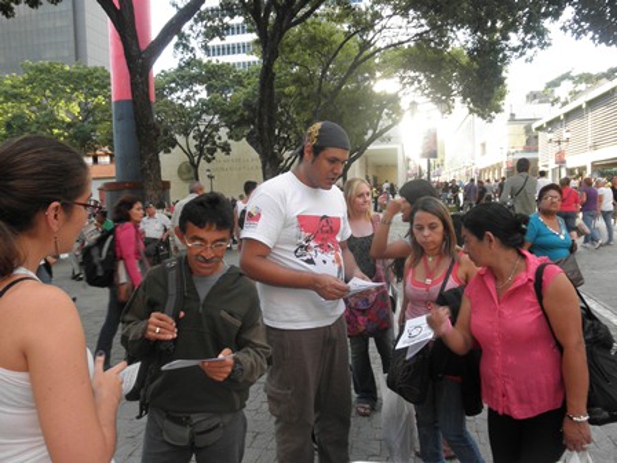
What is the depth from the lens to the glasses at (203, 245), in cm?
166.6
